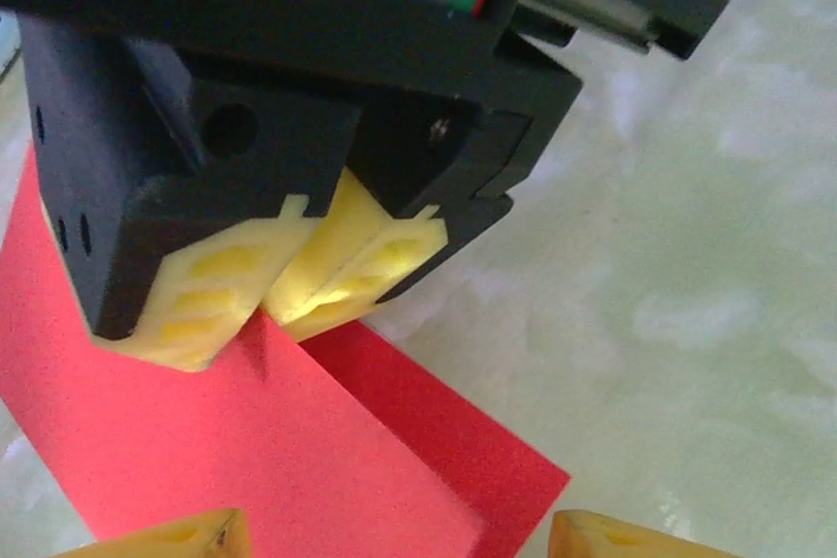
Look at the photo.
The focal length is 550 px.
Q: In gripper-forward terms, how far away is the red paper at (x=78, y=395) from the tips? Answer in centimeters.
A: 7 centimeters
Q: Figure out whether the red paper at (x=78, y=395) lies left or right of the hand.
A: left
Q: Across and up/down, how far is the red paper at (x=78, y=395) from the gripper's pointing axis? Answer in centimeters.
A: left by 10 centimeters / down by 3 centimeters
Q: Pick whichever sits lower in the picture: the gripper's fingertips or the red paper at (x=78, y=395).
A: the gripper's fingertips
